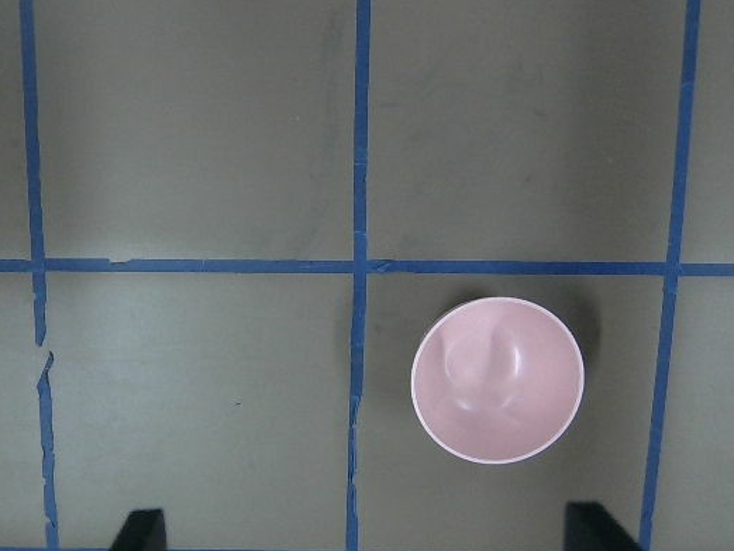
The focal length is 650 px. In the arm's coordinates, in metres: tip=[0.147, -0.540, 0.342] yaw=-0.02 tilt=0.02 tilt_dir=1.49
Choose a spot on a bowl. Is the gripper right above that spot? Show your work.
Bowl: pixel (499, 371)
Going straight down, the gripper lands at: (332, 321)
Gap right in the image ≈ 0.128 m
Gap up in the image ≈ -0.042 m
Image right, in the arm's axes = (cos(yaw), sin(yaw)) = (cos(-0.02), sin(-0.02)) = (1.000, -0.020)
Image up, in the arm's axes = (-sin(yaw), cos(yaw)) = (0.020, 1.000)
Move = gap right · image right + gap up · image up = 0.128 · (1.000, -0.020) + (-0.042) · (0.020, 1.000) = (0.127, -0.045) m
New position = tip + move = (0.147, -0.540) + (0.127, -0.045) = (0.274, -0.585) m
Length of the move = √(0.127² + (-0.045)²) = 0.135 m
Lined up (within 0.02 m)? 0.135 ≥ 0.02, so no
